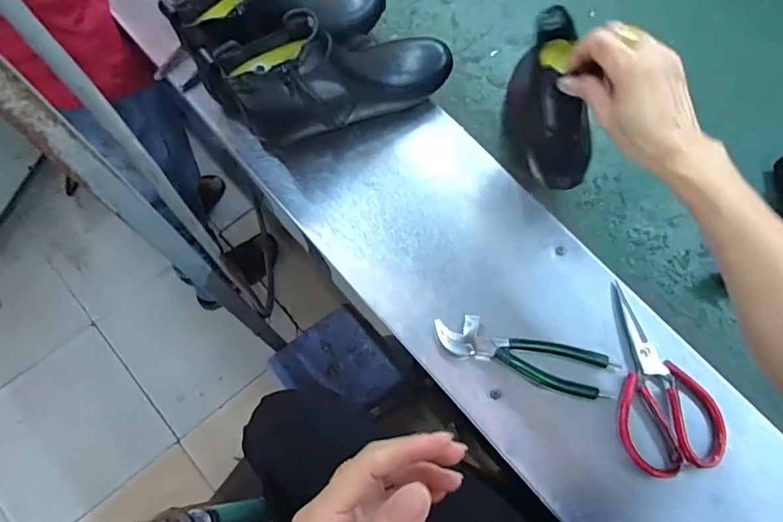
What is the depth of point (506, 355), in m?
0.524
